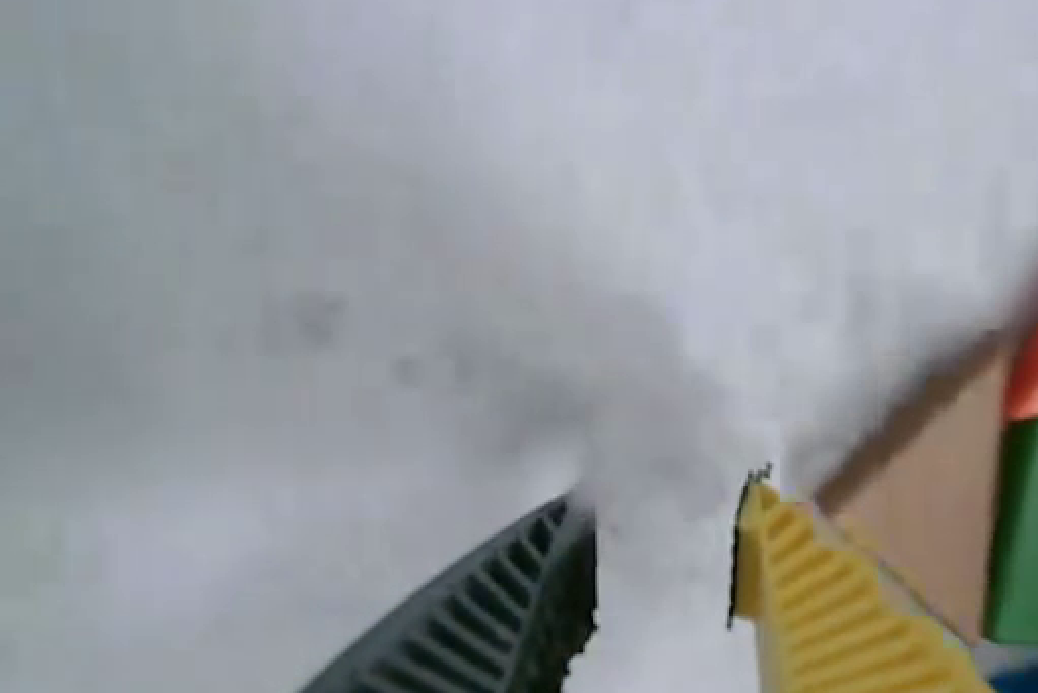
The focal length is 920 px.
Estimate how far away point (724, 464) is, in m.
0.14
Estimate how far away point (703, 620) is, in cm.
14.4
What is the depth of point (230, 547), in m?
0.14
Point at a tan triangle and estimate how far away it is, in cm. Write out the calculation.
Pixel: (935, 498)
Edge pixels: (836, 474), (995, 492)
Size in the image = √((995 − 836)² + (492 − 474)²) = 160 px
Actual size ≈ 2.2 cm
Depth = focal length × actual size / size in the image = 920 × 2.2 / 160 = 12.7 cm
